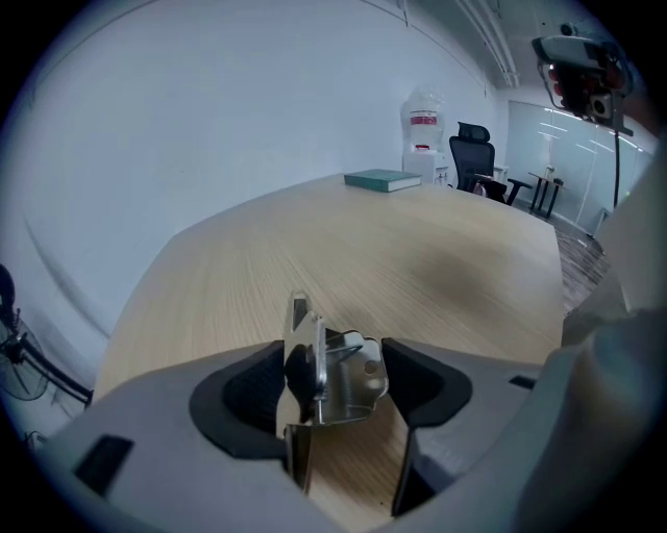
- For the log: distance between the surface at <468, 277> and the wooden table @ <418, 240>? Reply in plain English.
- distance from the surface at <468, 277> to the wooden table @ <418, 240> is roughly 9.3 centimeters
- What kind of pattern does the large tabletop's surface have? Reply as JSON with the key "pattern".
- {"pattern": "wood grain"}
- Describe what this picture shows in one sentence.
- A gripper holds a shiny metal object above a light wooden table with a green book on it, in a white-walled room with a black office chair and a water dispenser in the background.
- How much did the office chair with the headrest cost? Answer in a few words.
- Can't tell from the photo.
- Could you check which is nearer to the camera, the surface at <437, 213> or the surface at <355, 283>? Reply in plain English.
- Of the surface at <437, 213> and the surface at <355, 283>, nearest the camera position is the surface at <355, 283>.
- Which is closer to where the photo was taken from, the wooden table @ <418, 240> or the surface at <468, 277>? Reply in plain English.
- Of the wooden table @ <418, 240> and the surface at <468, 277>, nearest the camera position is the surface at <468, 277>.
